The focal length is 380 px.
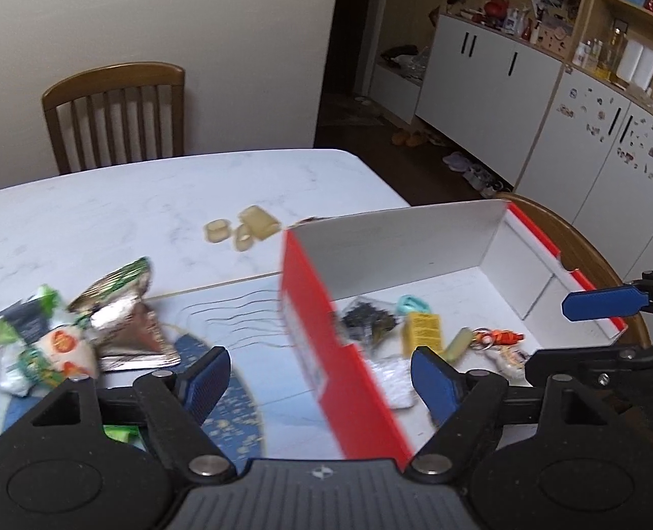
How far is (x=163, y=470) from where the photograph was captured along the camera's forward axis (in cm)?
5.6

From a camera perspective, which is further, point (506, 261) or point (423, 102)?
point (423, 102)

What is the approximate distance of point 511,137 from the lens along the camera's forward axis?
186.5cm

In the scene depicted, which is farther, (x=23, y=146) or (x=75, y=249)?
(x=23, y=146)

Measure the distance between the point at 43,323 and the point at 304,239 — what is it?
0.869ft

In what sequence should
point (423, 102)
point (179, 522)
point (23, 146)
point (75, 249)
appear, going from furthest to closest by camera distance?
point (423, 102) > point (23, 146) > point (75, 249) > point (179, 522)

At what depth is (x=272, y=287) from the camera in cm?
40.6

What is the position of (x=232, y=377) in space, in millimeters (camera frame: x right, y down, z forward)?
(-83, 100, 319)

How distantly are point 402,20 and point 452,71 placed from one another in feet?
2.850

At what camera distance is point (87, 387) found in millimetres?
83

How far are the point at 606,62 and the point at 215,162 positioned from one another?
6.675 feet

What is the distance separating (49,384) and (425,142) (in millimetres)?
2754

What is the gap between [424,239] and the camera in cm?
39.5

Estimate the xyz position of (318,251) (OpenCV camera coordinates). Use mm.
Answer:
(-7, -12, 340)

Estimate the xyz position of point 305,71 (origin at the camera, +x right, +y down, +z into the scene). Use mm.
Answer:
(-73, -692, 1231)

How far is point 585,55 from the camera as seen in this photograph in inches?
52.86

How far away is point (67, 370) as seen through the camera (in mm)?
245

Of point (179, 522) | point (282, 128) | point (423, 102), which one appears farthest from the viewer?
point (423, 102)

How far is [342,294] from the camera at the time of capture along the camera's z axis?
399 mm

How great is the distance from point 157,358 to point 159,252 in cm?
14.9

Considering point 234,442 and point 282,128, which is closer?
point 234,442

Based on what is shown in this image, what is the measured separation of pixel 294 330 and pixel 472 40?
2.291 m

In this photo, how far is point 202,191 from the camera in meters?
0.513
